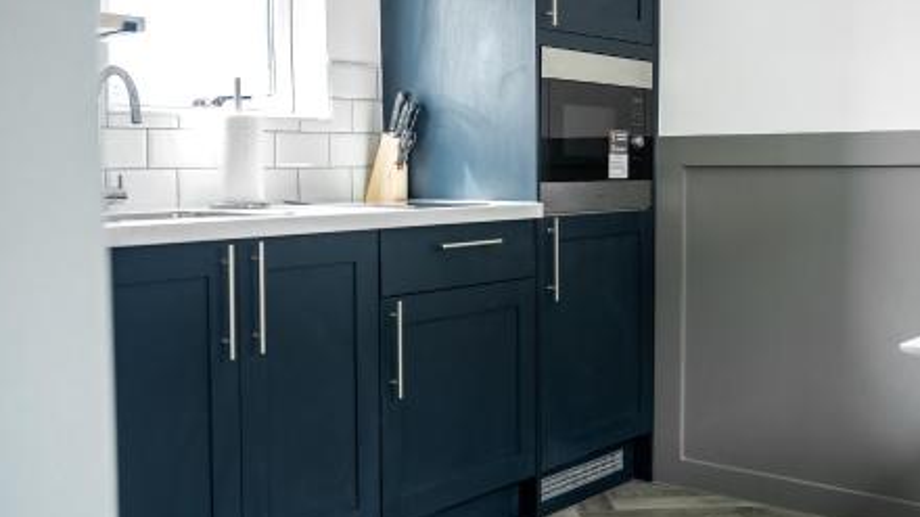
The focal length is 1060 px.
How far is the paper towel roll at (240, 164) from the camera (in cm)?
296.7
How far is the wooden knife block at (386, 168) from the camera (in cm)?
328.9
